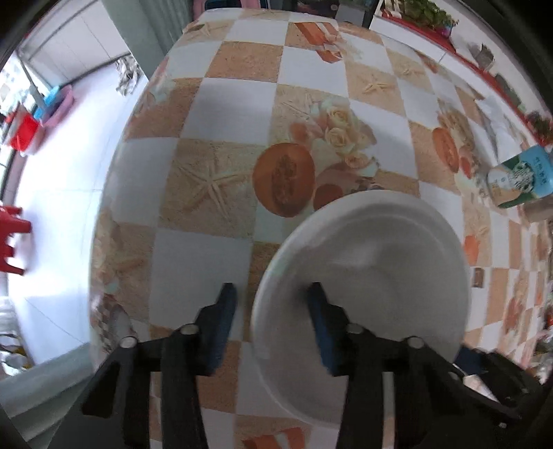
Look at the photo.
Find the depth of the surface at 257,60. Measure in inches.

Around 5.9 inches

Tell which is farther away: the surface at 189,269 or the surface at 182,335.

The surface at 189,269

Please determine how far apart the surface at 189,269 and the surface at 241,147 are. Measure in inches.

Around 3.5 inches

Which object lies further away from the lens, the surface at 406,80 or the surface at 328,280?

The surface at 406,80

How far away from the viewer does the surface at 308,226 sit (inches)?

Around 3.6 inches

